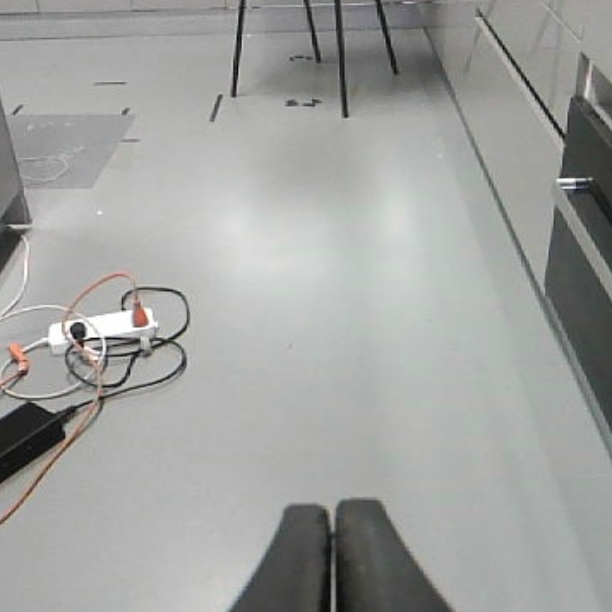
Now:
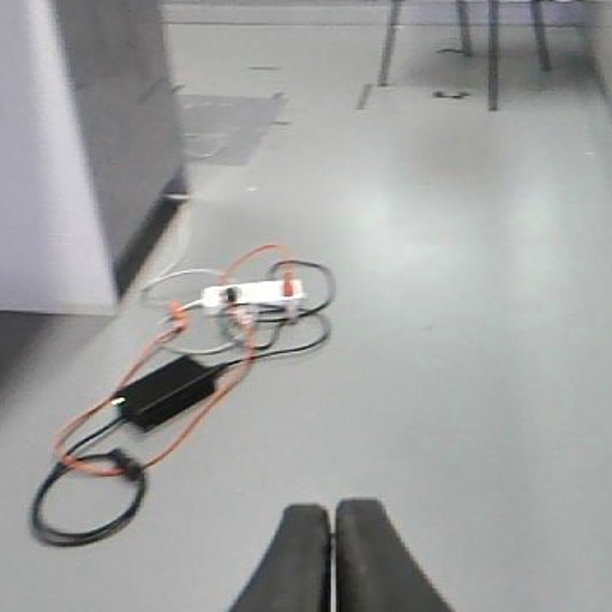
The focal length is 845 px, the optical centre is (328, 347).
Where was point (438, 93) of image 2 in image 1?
[290, 101]
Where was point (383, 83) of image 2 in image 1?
[234, 93]
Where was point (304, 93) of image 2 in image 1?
[152, 108]
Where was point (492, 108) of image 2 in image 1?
[345, 115]
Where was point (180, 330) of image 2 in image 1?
[23, 373]
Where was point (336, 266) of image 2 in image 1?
[192, 290]
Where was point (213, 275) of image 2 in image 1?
[59, 310]
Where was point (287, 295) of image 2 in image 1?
[139, 325]
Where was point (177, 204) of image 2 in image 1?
[20, 235]
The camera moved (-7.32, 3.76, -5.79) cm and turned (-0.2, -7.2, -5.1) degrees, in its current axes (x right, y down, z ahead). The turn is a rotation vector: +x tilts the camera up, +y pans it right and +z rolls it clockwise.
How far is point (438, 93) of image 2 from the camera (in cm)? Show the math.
Same point in image 1: (290, 101)
Lens distortion: small
Corrected for the turn = (290, 101) rotated by (0.2, 7.2, 5.1) degrees = (419, 99)
Shift in x = 419 − 438 = -19 px
Pixels from centre = 419 − 328 = 91 px
Depth = (focal length × move right − pixels from centre × move ahead) / shift = (845 × (-7.32) − 91 × (-5.79)) / (-19) = (-6185.4 − (-526.89)) / (-19) = -5658.51 / (-19) = 297.8 cm
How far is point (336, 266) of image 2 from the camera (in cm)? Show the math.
Same point in image 1: (192, 290)
Lens distortion: small
Corrected for the turn = (192, 290) rotated by (0.2, 7.2, 5.1) degrees = (305, 281)
Shift in x = 305 − 336 = -31 px
Pixels from centre = 305 − 328 = -23 px
Depth = (focal length × move right − pixels from centre × move ahead) / shift = (845 × (-7.32) − (-23) × (-5.79)) / (-31) = (-6185.4 − 133.17) / (-31) = -6318.57 / (-31) = 203.8 cm
